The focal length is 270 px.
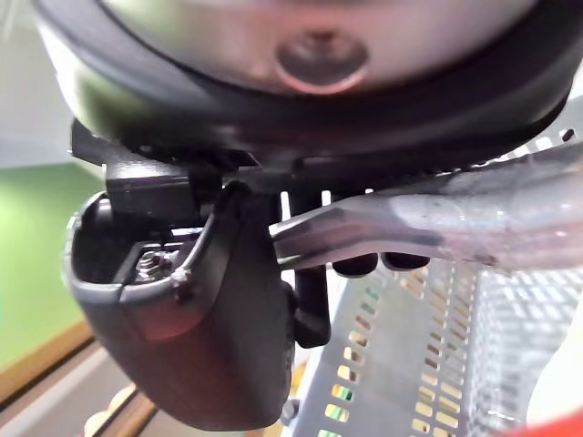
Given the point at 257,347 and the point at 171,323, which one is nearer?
the point at 171,323

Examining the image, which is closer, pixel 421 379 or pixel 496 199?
pixel 496 199

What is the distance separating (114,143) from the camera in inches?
2.25

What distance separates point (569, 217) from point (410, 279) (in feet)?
0.679

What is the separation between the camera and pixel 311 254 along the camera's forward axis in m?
0.090

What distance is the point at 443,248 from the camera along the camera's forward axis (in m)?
0.070

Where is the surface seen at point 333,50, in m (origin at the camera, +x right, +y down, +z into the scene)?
(0.006, -0.027, 0.042)

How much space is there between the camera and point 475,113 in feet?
0.165

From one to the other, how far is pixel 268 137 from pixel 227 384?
0.057m

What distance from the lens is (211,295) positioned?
0.052 metres

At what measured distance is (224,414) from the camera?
72 mm

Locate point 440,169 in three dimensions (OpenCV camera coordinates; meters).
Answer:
(0.035, -0.013, 0.067)

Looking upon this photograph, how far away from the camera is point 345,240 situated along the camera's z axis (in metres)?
0.083

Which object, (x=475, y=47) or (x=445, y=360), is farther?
(x=445, y=360)

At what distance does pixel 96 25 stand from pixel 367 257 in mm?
112

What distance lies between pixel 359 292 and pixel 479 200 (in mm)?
166

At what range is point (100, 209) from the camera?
0.061 meters

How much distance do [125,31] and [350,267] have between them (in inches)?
4.21

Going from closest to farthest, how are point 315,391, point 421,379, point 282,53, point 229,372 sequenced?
point 282,53, point 229,372, point 315,391, point 421,379

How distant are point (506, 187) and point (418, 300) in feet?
0.683

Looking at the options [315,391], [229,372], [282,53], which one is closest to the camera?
[282,53]

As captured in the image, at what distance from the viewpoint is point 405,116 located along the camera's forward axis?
0.165 feet

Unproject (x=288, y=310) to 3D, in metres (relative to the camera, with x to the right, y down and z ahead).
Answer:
(-0.003, 0.031, 0.098)
